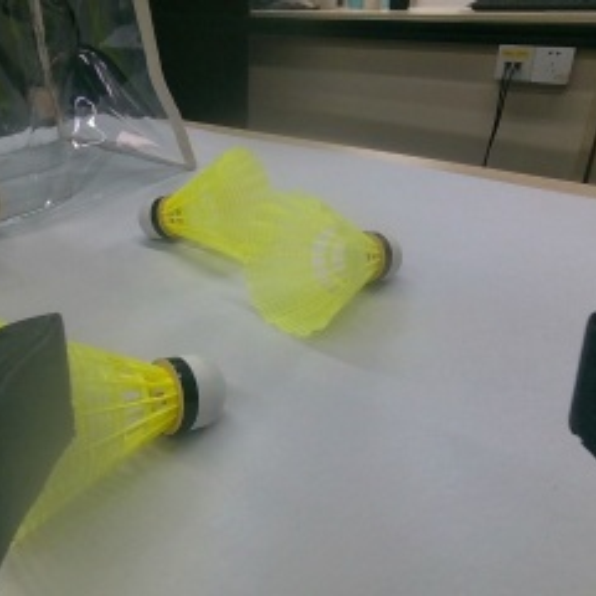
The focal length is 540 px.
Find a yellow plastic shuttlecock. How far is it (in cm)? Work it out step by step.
Position in the image: (321, 257)
Edges: (280, 328), (340, 217)
Apparent span = sqrt((340 - 280)^2 + (328 - 217)^2) = 126 px
Actual span ≈ 5.9 cm
Depth = focal length * actual span / apparent span = 540 * 5.9 / 126 = 25.3 cm
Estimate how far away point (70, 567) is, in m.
0.150
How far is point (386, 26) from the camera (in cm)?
144.1
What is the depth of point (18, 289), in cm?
29.2
